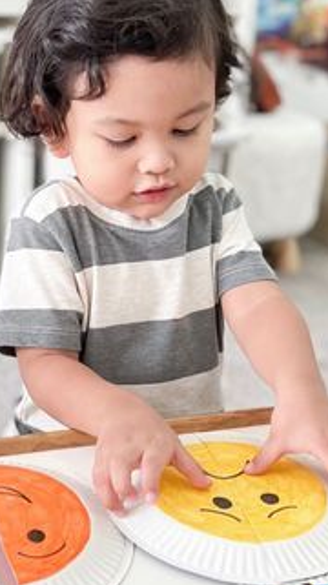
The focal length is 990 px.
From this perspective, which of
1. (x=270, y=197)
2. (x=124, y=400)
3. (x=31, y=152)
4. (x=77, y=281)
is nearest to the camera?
(x=124, y=400)

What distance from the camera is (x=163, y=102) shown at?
632 mm

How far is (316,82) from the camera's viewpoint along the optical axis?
2.46m

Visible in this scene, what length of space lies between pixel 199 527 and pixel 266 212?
5.28 feet

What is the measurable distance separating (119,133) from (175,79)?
2.0 inches

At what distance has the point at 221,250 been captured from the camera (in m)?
0.81

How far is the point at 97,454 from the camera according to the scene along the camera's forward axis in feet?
1.90

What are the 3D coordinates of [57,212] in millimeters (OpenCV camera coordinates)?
(-81, -61, 746)

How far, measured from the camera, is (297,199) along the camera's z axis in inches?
84.1

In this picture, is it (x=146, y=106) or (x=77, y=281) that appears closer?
(x=146, y=106)

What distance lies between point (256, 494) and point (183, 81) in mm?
264

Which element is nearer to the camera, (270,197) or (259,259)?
(259,259)

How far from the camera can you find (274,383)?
692 mm

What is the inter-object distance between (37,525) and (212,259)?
328mm

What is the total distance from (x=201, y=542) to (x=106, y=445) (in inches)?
3.4

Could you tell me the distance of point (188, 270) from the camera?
2.58ft

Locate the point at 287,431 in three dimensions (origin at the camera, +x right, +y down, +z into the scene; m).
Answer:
(0.08, 0.09, 0.63)

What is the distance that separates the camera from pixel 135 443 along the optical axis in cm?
58

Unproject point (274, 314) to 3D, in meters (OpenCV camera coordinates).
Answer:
(0.08, 0.02, 0.75)

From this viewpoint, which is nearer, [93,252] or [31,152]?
[93,252]

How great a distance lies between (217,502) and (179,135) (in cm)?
24

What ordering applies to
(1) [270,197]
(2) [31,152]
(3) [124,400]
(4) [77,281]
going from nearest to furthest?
(3) [124,400] < (4) [77,281] < (2) [31,152] < (1) [270,197]

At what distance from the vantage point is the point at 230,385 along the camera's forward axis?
1.64 meters
